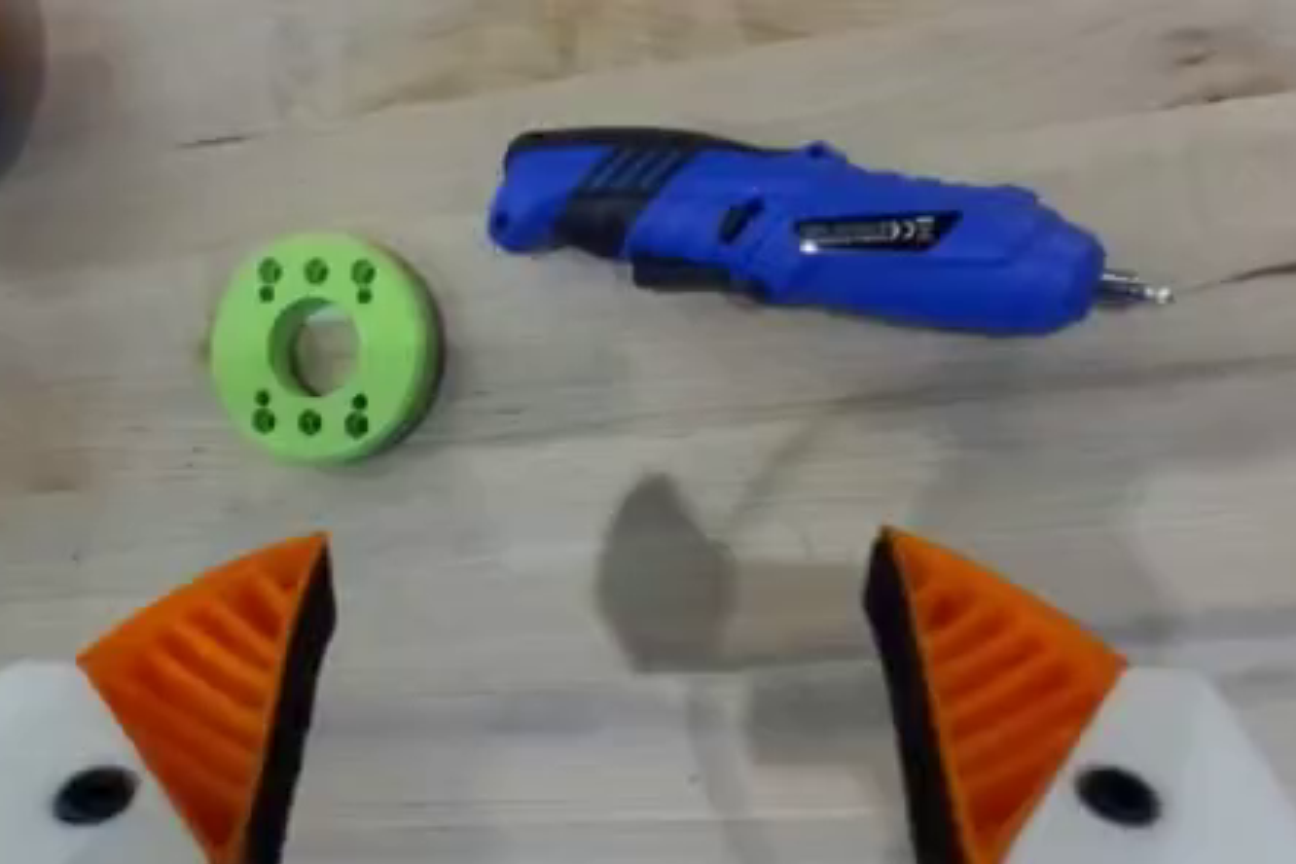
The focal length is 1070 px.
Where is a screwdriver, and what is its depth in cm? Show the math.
Pixel: (789, 229)
Opposite edges: (823, 303), (843, 156)
Size in pixels = √((843 − 823)² + (303 − 156)²) = 148 px
Actual size ≈ 4.9 cm
Distance = focal length × actual size ÷ size in pixels = 1070 × 4.9 ÷ 148 = 35.4 cm
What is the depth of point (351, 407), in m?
0.401
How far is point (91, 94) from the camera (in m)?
0.445
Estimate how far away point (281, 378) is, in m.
0.411
